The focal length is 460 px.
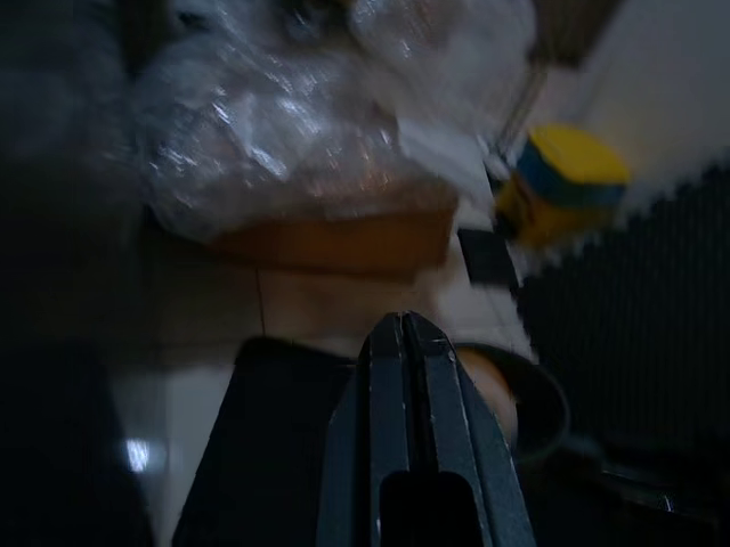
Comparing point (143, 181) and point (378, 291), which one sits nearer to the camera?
point (143, 181)

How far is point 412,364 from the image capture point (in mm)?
86

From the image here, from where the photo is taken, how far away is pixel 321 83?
696 mm

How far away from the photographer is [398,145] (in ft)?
2.379

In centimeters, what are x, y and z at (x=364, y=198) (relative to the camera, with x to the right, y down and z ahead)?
(-0.1, -12.8, 77.4)

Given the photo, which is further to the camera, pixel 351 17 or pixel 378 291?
pixel 378 291

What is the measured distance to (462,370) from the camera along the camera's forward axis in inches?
3.28

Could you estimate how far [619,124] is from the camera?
88.8cm

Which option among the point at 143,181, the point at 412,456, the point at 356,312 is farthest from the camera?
the point at 356,312

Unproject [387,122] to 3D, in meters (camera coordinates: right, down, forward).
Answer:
(0.035, -0.243, 0.725)

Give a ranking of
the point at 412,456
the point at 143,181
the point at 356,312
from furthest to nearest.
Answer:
the point at 356,312 → the point at 143,181 → the point at 412,456

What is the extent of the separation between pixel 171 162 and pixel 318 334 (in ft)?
1.353

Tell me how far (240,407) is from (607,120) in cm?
89.7

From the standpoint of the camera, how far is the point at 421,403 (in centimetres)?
7.6

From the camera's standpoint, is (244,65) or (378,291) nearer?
(244,65)

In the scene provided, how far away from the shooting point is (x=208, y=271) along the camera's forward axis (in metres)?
0.893

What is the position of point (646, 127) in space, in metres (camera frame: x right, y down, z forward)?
(0.534, -0.279, 0.851)

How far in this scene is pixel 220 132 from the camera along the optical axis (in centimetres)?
64.2

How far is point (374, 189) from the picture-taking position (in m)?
0.768

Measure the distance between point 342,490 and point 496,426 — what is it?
28mm

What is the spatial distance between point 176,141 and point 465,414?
65.3 centimetres

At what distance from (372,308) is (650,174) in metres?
0.595

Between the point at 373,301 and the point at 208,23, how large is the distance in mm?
575
